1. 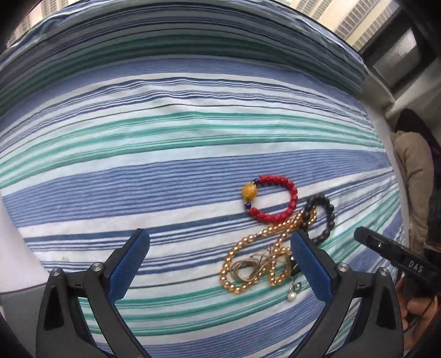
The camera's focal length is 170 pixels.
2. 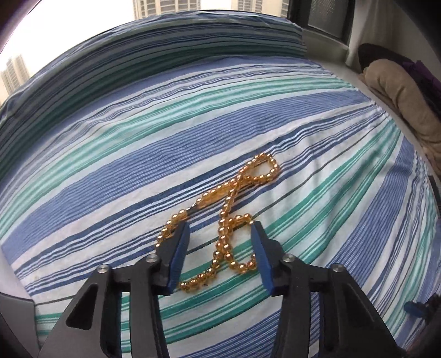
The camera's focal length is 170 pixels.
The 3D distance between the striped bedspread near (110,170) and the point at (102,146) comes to 1.9 inches.
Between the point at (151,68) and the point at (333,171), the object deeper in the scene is the point at (151,68).
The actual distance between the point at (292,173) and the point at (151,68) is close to 13.0 inches.
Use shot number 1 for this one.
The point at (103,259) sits 5.0 inches from the camera.
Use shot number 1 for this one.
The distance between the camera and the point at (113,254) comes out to 2.9 inches.
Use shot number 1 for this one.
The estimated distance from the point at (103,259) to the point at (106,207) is 2.1 inches.
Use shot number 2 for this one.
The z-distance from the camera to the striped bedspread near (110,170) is 6.0 inches.
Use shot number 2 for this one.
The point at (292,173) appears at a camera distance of 6.0 inches.
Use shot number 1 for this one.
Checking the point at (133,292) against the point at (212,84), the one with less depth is the point at (133,292).
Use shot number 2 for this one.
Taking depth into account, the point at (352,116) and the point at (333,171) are 7.2 inches apart.
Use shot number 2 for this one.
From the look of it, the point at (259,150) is 6.6 inches from the camera.
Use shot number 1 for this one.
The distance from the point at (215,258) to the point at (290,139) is 7.4 inches.
